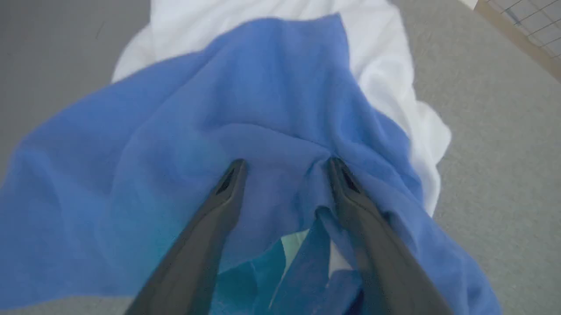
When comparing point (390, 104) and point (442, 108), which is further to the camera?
point (442, 108)

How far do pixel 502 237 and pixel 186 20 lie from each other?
29.7 centimetres

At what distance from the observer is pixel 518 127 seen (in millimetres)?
183

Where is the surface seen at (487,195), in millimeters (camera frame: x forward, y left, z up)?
(166, -167, -37)

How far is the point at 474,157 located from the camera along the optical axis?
17.2 cm

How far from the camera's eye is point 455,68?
19.2 cm

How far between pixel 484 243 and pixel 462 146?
0.253ft

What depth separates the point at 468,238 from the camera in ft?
0.52

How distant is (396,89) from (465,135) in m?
0.09

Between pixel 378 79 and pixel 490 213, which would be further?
pixel 490 213

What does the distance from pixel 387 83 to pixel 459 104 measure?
0.314ft

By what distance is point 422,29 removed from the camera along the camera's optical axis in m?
0.20

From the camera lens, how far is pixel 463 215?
6.36 inches

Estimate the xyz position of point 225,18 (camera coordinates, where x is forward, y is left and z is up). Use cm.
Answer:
(16.1, 4.1, 10.0)

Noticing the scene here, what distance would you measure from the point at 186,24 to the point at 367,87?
13.9cm

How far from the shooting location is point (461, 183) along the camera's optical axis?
0.17m

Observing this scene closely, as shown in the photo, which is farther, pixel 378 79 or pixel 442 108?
pixel 442 108

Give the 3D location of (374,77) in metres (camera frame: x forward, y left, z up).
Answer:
(0.142, -0.063, 0.049)

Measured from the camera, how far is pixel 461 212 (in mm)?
162

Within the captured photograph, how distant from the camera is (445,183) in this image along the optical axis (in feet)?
0.55

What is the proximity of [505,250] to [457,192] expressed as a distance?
59mm
